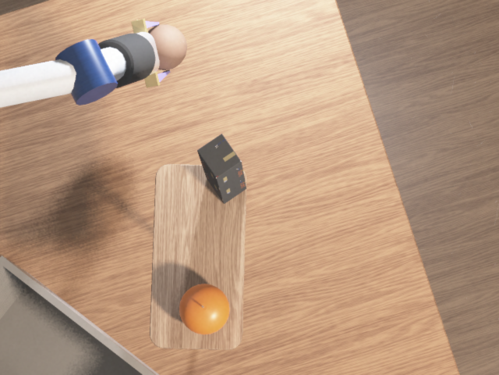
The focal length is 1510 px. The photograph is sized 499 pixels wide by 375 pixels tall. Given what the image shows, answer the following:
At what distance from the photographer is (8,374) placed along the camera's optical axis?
2.32 meters

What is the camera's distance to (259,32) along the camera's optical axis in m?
2.40

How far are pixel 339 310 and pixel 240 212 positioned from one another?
322 millimetres

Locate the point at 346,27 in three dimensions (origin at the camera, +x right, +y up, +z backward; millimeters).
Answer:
(202, 333, -3157)

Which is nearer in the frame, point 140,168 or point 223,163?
point 223,163

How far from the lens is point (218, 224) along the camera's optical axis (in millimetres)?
2085

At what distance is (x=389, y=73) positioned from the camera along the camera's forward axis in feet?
10.29

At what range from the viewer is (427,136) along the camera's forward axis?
10.215 feet

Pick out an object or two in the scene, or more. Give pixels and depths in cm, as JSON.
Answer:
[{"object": "box", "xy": [222, 168], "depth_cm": 188.9}]

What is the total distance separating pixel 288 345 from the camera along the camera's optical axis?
2318 millimetres

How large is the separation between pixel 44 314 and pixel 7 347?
0.08m

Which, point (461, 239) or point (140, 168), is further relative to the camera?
point (461, 239)

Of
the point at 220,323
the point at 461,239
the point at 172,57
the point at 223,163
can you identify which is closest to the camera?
the point at 223,163

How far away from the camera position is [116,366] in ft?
7.60

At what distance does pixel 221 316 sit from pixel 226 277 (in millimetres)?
78

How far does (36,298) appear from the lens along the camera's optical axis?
233.9 centimetres

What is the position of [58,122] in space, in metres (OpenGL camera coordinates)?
(-0.302, 0.103, -2.388)

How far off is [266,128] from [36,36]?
1.302 ft
